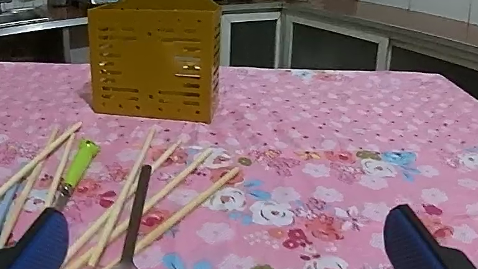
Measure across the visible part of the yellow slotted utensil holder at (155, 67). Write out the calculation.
Real span ≈ 15.7 cm
Edge pixels: (88, 41), (219, 51)
Span in the image = sqrt((219 - 88)^2 + (51 - 41)^2) = 131 px
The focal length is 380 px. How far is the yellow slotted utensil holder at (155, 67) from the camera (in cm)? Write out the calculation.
Depth = focal length * real span / span in the image = 380 * 15.7 / 131 = 45.5 cm
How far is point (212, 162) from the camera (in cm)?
36.4
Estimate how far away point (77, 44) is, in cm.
121.9
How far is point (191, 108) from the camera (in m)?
0.450
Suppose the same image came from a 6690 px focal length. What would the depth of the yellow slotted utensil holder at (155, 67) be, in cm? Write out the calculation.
Depth = focal length * real span / span in the image = 6690 * 15.7 / 131 = 801.8 cm
